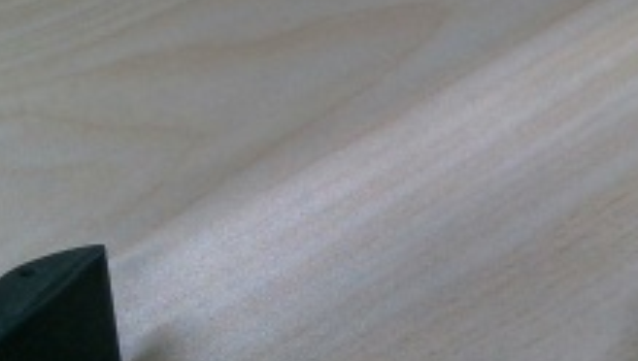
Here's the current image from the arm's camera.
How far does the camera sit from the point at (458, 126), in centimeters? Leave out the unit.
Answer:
16.6
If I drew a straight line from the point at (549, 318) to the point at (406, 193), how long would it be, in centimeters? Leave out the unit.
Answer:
4.5
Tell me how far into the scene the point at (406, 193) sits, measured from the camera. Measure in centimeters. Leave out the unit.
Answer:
15.7
